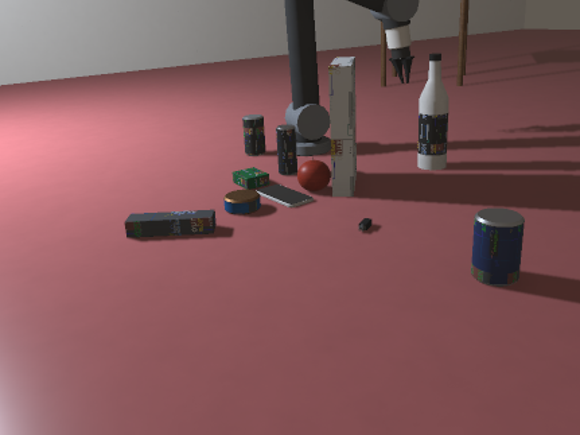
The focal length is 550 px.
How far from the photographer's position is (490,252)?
872 millimetres

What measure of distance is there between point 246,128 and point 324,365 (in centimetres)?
108.1

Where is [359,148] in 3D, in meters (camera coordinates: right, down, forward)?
(0.220, -0.218, 1.728)

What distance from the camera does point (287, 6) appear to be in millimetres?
1557

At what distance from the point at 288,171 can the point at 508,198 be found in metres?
0.56

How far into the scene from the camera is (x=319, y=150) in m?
1.68

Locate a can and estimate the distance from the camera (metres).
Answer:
[287,150], 1.475 metres

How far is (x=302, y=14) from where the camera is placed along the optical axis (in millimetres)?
1549

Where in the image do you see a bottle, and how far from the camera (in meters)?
(433, 119), 1.430 meters

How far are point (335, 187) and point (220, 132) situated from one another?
2.851ft

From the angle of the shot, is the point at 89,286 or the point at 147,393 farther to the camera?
the point at 89,286

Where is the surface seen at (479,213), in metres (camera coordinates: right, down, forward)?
(0.306, -0.007, 0.893)

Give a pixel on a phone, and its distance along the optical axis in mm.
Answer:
(284, 195), 1327 mm

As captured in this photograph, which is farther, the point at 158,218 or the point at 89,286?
the point at 158,218

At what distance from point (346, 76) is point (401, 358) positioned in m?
0.70

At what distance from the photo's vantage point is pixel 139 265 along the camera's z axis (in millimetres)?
1029

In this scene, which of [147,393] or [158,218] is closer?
[147,393]

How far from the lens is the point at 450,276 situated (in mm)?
931

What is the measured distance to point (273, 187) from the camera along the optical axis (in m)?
1.39

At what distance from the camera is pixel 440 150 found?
1462mm
